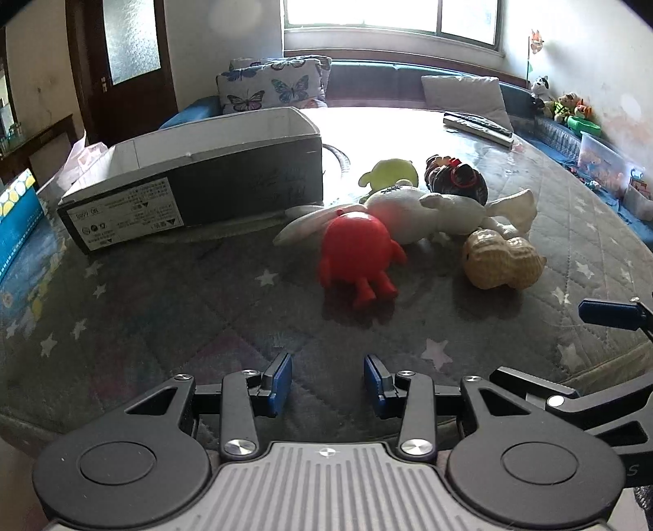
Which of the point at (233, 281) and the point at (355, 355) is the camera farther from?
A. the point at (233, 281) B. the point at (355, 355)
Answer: A
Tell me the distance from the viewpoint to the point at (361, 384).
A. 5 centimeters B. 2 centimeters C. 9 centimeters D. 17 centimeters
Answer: D
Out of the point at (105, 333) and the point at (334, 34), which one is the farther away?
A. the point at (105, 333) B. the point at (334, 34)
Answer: B
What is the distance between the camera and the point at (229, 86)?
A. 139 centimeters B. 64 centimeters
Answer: A
